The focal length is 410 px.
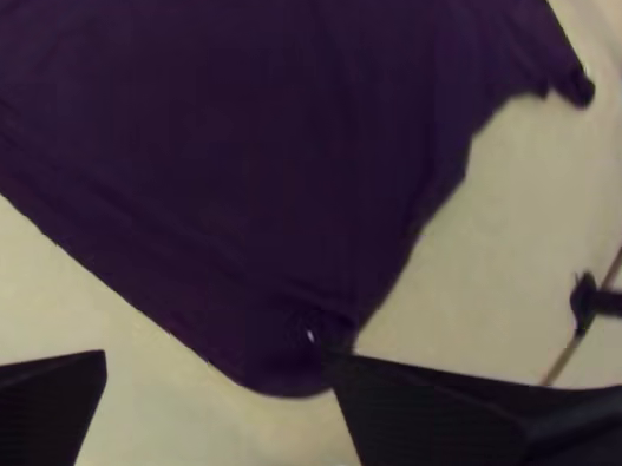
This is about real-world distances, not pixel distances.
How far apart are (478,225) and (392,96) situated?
128 mm

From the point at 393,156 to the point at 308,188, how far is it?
74 mm

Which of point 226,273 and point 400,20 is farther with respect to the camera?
point 400,20

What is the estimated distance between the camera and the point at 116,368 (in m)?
0.252

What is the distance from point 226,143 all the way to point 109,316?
0.485 feet

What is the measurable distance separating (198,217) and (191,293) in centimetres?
5.2

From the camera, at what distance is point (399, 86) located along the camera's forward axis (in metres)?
0.314

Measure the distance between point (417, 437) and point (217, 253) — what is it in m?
0.219

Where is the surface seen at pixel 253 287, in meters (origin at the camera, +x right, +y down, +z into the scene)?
(-0.040, 0.037, 0.278)

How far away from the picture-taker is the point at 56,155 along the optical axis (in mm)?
246

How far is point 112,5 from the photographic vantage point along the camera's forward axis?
0.262m

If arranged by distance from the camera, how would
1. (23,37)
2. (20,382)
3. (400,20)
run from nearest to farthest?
(20,382)
(23,37)
(400,20)

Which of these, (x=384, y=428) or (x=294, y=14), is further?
(x=294, y=14)

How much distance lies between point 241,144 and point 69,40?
0.164 metres

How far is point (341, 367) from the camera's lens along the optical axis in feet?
0.357

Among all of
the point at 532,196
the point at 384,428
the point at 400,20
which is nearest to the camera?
the point at 384,428

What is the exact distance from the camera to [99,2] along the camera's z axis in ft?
0.853

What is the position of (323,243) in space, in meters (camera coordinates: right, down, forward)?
(0.009, 0.007, 0.291)

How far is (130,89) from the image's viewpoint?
262 millimetres

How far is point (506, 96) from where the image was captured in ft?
1.138

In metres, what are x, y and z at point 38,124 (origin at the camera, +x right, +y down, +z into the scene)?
(-0.196, -0.085, 0.244)

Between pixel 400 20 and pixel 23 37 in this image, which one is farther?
pixel 400 20

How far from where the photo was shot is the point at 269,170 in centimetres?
28.5
